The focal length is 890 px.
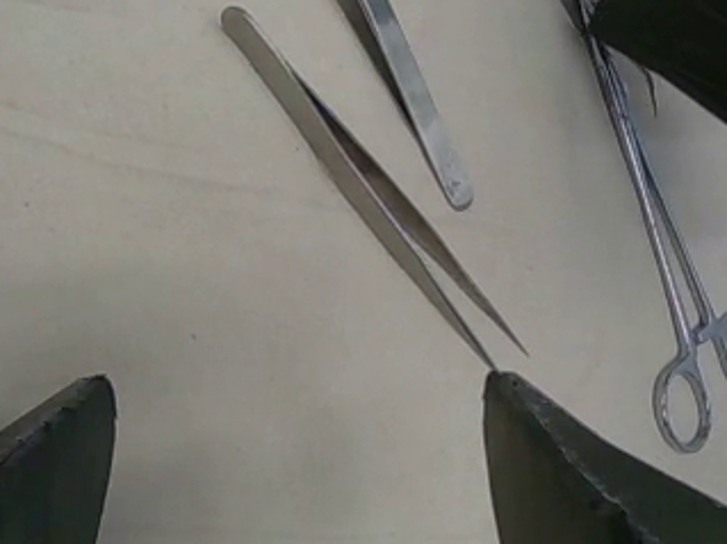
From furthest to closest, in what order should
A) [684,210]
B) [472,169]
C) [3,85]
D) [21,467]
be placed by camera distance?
[684,210] > [472,169] > [3,85] > [21,467]

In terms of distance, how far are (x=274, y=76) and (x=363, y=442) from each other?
0.309 ft

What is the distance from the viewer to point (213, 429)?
0.20 meters

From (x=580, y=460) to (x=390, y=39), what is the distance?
0.16 metres

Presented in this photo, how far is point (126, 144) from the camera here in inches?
7.66

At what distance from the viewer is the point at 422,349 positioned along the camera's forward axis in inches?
9.50

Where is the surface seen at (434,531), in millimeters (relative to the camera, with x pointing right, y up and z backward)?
(18, -68, -236)

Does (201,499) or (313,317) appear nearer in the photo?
(201,499)

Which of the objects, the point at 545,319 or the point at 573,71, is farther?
the point at 573,71

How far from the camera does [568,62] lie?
0.966 ft

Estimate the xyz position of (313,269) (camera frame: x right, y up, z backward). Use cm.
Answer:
(-1.3, 0.1, -22.2)

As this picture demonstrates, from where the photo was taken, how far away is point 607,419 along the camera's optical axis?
28.5 cm

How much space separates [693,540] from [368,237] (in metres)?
0.16

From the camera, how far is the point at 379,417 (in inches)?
9.02

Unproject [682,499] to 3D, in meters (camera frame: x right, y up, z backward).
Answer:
(0.033, -0.024, -0.093)

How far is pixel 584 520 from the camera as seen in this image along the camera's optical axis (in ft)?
0.31

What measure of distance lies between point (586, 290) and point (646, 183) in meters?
0.05

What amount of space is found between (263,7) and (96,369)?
99mm

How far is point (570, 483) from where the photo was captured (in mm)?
98

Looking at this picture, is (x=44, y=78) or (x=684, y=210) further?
(x=684, y=210)

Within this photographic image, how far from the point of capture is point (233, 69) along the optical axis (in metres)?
0.21

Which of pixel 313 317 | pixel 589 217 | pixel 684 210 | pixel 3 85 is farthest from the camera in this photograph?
pixel 684 210

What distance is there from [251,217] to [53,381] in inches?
2.37
